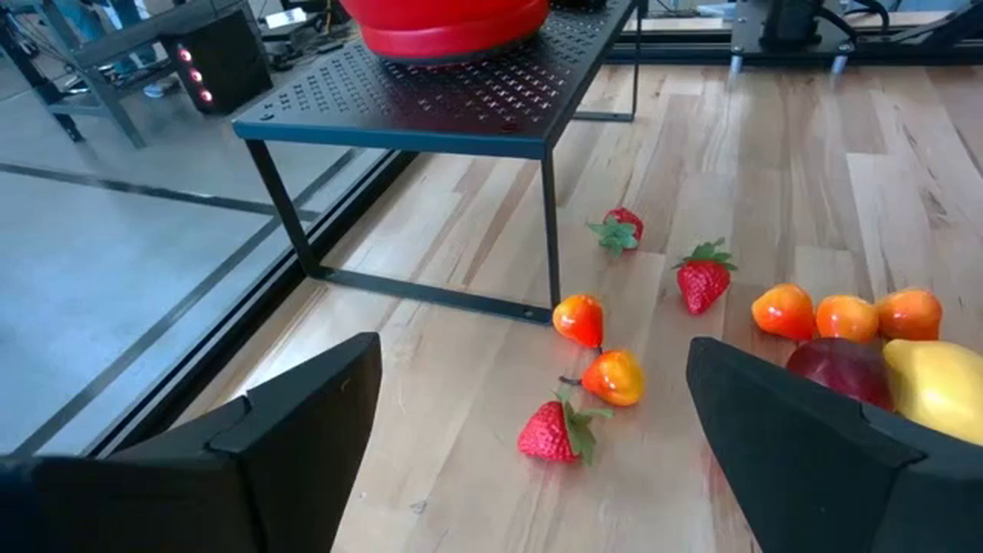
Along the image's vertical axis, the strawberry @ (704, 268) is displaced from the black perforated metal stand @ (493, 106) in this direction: down.
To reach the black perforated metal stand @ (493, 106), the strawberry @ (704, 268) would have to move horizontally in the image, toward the left.
